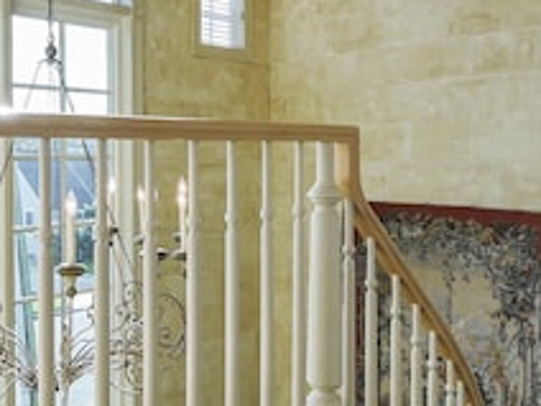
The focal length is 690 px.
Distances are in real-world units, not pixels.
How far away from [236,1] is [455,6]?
4.70 feet

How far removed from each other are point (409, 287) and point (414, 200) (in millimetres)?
2193

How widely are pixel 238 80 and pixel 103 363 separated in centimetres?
361

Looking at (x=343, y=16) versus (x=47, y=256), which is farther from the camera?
(x=343, y=16)

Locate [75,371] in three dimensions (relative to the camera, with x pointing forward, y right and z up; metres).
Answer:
(2.15, -0.63, -0.54)

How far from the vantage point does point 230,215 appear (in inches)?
57.7

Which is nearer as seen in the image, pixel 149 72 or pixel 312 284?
pixel 312 284

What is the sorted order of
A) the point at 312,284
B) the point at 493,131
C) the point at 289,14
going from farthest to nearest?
the point at 289,14 → the point at 493,131 → the point at 312,284

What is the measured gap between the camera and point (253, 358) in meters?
4.58

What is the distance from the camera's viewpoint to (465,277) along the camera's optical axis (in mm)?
4023

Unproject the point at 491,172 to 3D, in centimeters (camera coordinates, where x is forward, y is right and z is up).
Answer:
(390, 111, 17)

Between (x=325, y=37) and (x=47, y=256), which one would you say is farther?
(x=325, y=37)

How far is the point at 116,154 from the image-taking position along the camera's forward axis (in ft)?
12.8

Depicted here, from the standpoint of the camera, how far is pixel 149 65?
13.4ft

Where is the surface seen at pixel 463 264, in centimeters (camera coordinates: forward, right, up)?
(403, 100, -32)

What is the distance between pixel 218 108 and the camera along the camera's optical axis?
450cm

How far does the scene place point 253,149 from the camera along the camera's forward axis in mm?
4583

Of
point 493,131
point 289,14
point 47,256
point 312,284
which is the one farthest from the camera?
point 289,14

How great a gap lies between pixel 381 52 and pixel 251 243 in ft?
4.69

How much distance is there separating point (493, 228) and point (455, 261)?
0.29 meters

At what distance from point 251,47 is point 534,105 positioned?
182 centimetres

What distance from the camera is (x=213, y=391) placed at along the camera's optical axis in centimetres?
431

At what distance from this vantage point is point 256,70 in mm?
4758
